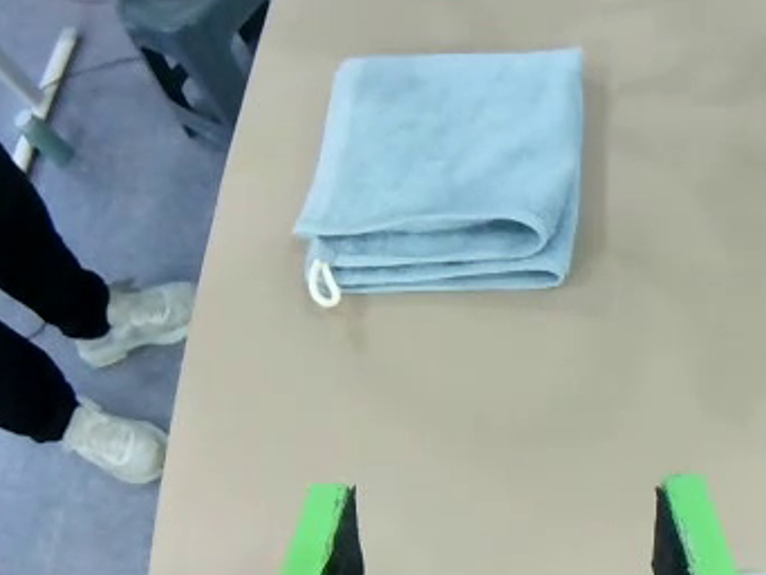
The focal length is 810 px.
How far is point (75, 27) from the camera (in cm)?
198.8
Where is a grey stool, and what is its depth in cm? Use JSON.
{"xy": [193, 5], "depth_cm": 130.7}
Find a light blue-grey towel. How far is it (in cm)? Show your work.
Position in the image: (449, 168)
Endpoints: (315, 182), (579, 173)
Apparent size = √((579 − 315)² + (182 − 173)²) = 264 px
True size ≈ 17.7 cm
Distance from the camera = focal length × true size / apparent size = 810 × 17.7 / 264 = 54.3 cm
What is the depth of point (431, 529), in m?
0.450
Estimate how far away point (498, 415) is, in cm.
47.0
